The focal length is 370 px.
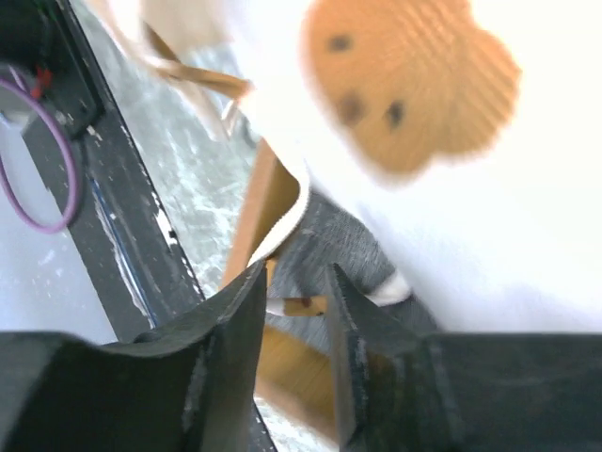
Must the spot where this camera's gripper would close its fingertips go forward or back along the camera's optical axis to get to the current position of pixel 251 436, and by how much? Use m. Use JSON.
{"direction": "forward", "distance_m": 0.154}

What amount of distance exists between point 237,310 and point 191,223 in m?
0.223

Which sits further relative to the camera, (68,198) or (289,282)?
(68,198)

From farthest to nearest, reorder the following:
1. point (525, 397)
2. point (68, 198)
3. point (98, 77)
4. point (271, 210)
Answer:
point (68, 198), point (98, 77), point (271, 210), point (525, 397)

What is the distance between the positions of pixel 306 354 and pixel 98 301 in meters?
0.283

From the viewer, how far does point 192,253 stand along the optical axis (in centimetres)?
30.5

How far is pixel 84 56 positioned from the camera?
327 mm

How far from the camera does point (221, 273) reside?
296 millimetres

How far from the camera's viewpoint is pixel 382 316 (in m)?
0.090

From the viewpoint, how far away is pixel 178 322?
3.40 inches

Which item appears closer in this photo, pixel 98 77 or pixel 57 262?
pixel 98 77

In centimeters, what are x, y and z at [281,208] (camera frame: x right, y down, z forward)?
(-1.2, -0.7, 16.2)

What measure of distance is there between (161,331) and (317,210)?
0.088 m

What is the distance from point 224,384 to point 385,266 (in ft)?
0.301

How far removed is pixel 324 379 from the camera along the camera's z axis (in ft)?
0.494

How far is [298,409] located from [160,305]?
0.223m

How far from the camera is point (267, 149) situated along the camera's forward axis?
0.494 feet

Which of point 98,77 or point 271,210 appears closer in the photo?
point 271,210

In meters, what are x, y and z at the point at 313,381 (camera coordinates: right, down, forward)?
(0.002, 0.064, 0.150)

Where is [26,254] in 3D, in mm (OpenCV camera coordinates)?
(-306, 33, 397)

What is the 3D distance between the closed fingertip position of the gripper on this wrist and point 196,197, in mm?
175

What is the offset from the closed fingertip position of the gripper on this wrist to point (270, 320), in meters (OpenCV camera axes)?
(-0.013, 0.028, 0.031)

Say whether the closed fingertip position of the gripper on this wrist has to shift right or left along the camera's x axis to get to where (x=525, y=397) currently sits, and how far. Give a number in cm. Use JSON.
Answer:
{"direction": "right", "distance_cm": 2.3}

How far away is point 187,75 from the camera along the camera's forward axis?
0.448 ft

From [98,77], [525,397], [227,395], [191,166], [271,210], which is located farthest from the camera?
[98,77]

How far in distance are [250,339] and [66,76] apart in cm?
34.5

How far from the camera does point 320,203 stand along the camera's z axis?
15.3 cm
